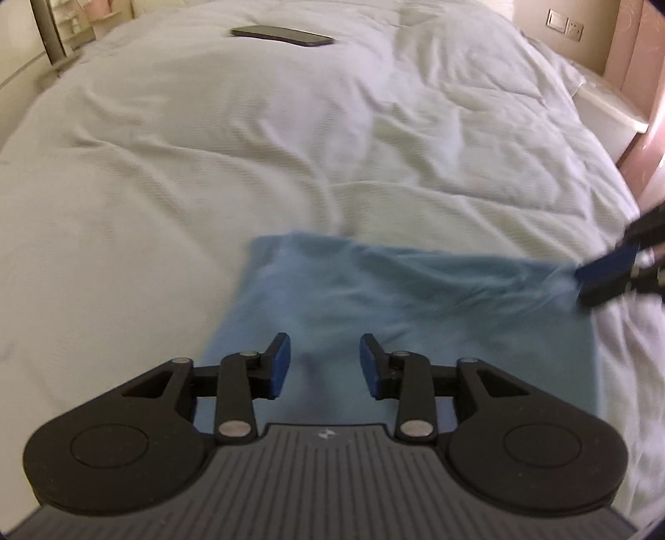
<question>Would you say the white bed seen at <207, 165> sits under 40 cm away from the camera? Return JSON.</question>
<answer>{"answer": true}</answer>
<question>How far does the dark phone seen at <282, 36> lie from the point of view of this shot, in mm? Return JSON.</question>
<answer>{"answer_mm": 355}</answer>
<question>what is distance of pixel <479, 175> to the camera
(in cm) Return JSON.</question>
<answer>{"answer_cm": 28}</answer>
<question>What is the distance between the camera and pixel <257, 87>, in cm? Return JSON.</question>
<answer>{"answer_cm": 31}</answer>
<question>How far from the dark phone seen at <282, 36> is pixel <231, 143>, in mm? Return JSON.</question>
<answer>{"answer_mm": 215}</answer>
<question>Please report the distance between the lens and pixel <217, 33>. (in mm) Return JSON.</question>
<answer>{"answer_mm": 378}</answer>
